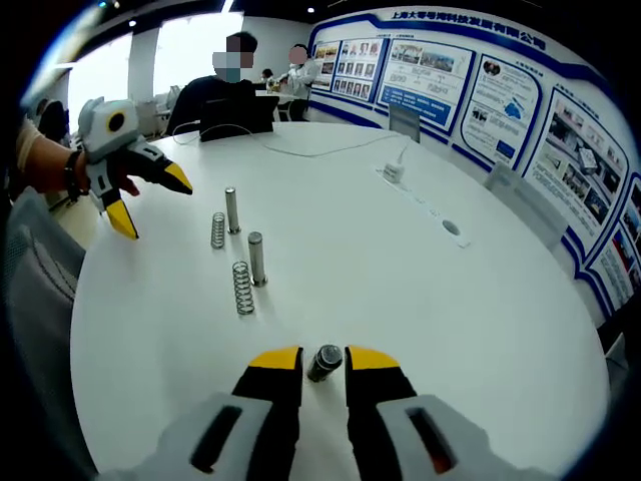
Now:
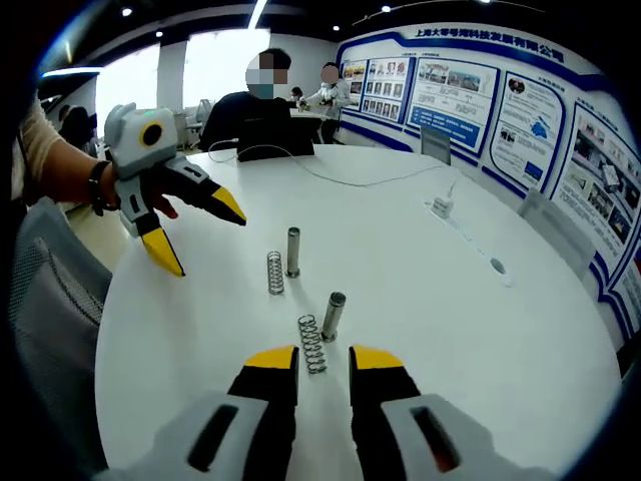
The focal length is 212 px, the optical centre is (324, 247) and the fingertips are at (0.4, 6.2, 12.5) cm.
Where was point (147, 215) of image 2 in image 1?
[111, 191]
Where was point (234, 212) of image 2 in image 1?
[183, 184]
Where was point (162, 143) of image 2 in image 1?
[125, 129]
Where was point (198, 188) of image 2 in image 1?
[154, 165]
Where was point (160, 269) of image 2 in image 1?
[121, 235]
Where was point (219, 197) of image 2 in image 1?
[171, 171]
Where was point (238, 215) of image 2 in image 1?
[186, 186]
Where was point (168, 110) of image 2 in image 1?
[131, 100]
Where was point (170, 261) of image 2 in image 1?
[127, 226]
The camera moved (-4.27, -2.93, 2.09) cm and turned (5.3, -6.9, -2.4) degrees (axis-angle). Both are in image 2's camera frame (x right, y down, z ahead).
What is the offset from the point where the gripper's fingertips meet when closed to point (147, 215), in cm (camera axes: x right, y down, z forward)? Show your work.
In image 1: (111, 191)
Lens distortion: too large to triangulate
Depth by eye ≈ 13.7 cm
Right of the camera ≈ -15.7 cm
Down from the camera ≈ -2.8 cm
Offset = (right, down, depth) - fingertips = (-15.7, -2.8, 13.7) - (0.4, 6.2, 12.5) = (-16.1, -9.0, 1.2) cm
If I closed now, would that point be between the fingertips? no
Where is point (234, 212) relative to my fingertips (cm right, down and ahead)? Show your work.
In image 1: (183, 184)
Lens distortion: too large to triangulate
Depth by eye ≈ 19.3 cm
Right of the camera ≈ -8.8 cm
Down from the camera ≈ -3.4 cm
Offset = (right, down, depth) - fingertips = (-8.8, -3.4, 19.3) - (0.4, 6.2, 12.5) = (-9.2, -9.6, 6.8) cm
If I closed now, would that point be between the fingertips? no
